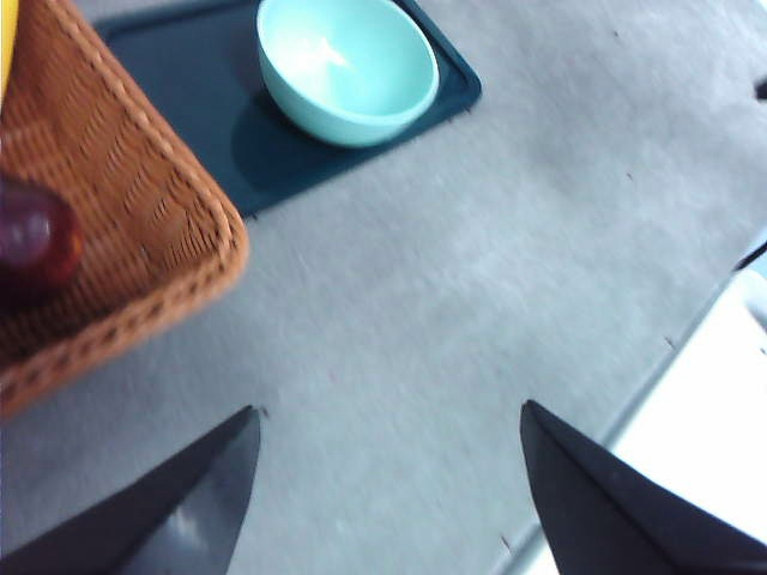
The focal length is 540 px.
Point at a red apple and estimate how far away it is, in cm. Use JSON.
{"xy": [41, 232], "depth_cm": 22.8}
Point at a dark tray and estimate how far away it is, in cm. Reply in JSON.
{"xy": [189, 53], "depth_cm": 37.2}
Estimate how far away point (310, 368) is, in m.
0.317
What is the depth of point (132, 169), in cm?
28.2
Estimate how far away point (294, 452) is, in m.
0.295
